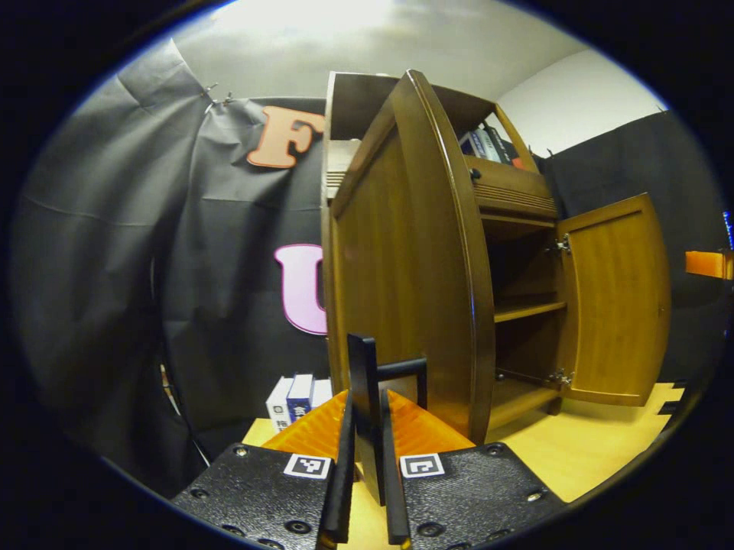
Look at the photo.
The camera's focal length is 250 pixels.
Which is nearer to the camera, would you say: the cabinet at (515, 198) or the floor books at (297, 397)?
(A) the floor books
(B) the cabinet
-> (A)
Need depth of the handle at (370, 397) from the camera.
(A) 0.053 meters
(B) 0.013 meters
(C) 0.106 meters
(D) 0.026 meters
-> (C)
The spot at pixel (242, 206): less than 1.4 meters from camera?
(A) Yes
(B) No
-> (A)
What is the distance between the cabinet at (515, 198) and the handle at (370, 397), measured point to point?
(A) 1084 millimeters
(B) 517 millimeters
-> (B)
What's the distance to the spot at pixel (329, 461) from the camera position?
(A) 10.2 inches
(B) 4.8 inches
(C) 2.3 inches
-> (C)
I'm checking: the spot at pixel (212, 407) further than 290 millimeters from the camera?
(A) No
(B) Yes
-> (B)
